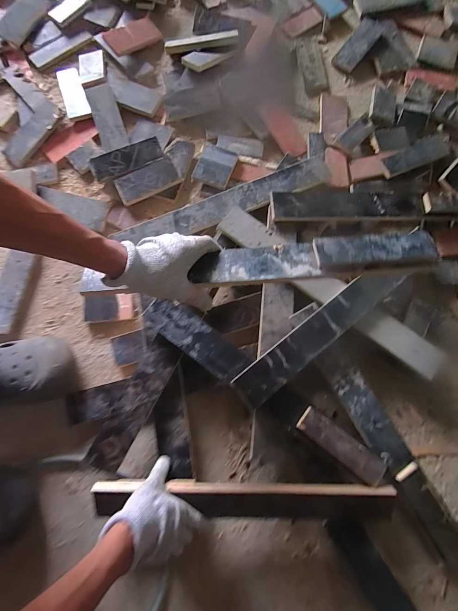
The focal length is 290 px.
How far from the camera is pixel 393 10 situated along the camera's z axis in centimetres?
80.0

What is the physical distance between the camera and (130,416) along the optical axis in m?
0.52

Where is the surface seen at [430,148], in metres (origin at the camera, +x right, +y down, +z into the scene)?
(0.478, -0.373, 0.696)

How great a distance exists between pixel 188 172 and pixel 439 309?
2.105ft

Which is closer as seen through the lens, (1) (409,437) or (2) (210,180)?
(1) (409,437)

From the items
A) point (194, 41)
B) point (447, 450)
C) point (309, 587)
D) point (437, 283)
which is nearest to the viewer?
point (309, 587)

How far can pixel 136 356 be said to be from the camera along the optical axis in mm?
594

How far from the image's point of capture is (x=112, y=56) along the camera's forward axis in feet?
2.55

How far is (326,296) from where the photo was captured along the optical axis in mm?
585

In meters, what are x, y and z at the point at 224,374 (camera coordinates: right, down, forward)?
(-0.008, 0.125, 0.531)

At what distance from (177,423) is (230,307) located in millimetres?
247

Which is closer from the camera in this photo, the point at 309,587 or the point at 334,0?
the point at 309,587

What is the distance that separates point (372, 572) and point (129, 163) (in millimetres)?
918

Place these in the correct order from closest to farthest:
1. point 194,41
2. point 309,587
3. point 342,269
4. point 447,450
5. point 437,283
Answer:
1. point 342,269
2. point 309,587
3. point 447,450
4. point 437,283
5. point 194,41

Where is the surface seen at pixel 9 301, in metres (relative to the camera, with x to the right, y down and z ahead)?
(-0.467, -0.009, 0.624)

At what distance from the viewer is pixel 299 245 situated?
1.453ft

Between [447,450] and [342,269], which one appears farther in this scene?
[447,450]

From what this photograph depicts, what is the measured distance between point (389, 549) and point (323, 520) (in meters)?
0.11

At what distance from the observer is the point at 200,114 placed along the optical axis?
2.412ft

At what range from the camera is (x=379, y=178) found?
2.210 ft

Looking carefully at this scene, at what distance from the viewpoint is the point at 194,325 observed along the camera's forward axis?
55.0cm

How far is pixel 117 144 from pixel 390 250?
66.2 centimetres

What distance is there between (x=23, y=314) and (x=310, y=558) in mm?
730
